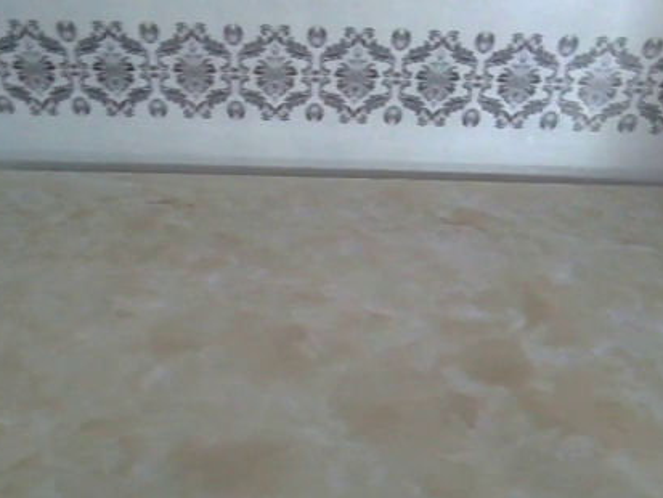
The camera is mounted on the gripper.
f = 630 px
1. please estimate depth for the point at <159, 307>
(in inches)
Approximately 14.1 inches.
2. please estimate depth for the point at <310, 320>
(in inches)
Approximately 14.0 inches.
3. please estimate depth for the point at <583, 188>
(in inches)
Approximately 19.6 inches.
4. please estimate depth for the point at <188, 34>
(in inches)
Approximately 18.0 inches.
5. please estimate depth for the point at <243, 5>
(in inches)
Approximately 17.6 inches.
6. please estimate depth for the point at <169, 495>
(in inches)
Approximately 10.1 inches.
